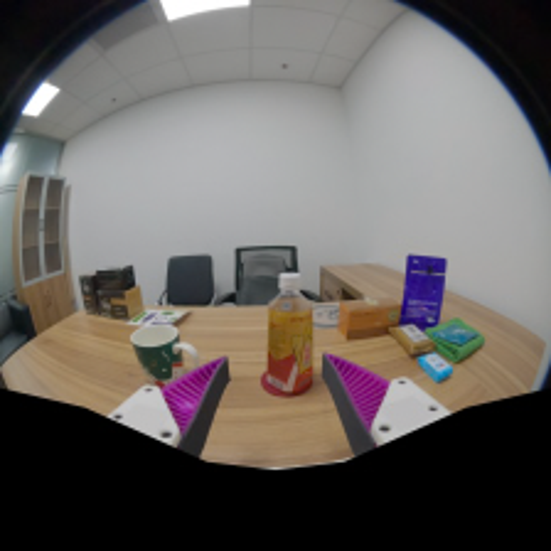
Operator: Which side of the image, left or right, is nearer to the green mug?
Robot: left
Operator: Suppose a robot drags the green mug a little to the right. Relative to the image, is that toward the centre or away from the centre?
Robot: toward the centre
